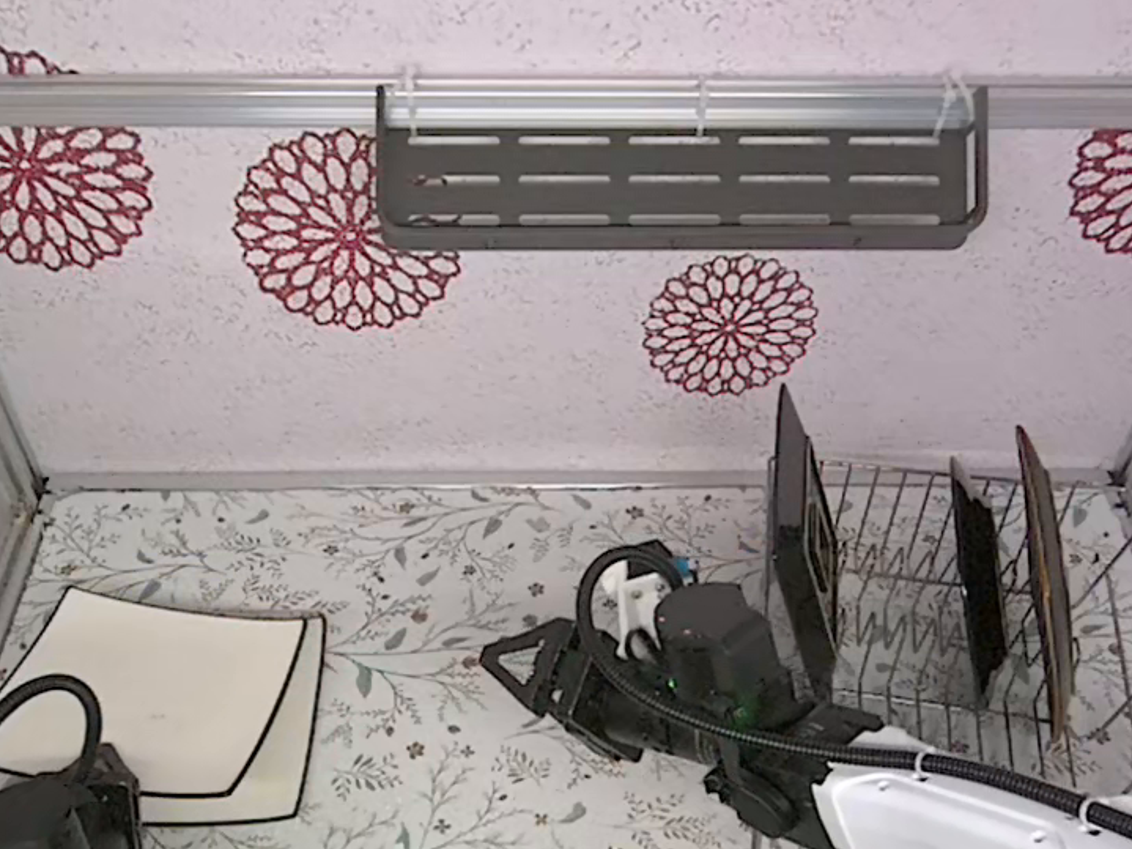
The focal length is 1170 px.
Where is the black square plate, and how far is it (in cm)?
(803, 548), 92.2 cm
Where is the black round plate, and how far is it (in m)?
(976, 526), 0.953 m
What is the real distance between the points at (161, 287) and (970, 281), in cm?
75.9
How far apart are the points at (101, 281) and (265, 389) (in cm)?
18.4
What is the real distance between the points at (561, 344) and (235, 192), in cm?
33.3
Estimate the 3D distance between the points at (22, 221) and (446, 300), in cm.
38.0
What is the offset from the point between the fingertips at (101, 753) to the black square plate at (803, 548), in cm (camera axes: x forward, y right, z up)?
2.8, 54.2, 15.7
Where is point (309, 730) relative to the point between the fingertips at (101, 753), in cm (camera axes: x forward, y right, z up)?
13.5, 13.3, 0.2
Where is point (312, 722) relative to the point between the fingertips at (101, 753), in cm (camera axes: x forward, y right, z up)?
14.0, 13.5, 0.9
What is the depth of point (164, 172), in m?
1.00
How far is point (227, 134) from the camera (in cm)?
98.2
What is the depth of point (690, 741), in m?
0.74
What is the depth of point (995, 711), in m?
1.03
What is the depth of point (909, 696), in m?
1.04
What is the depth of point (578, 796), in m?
1.00
